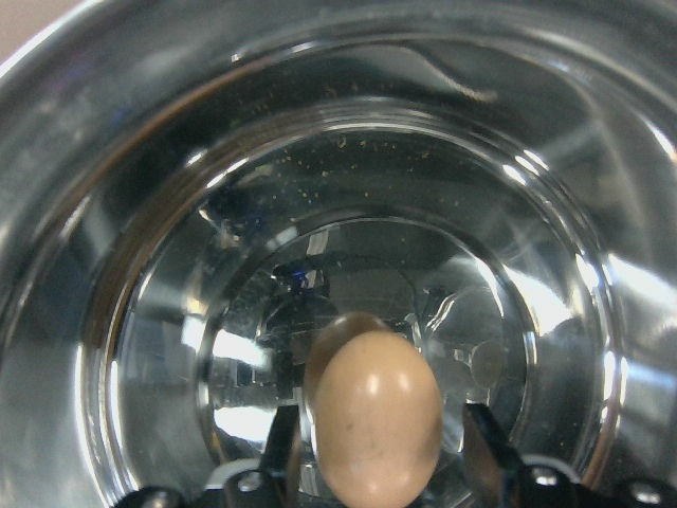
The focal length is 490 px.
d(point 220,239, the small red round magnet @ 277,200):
Not visible
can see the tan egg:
True
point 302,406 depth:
19.1cm
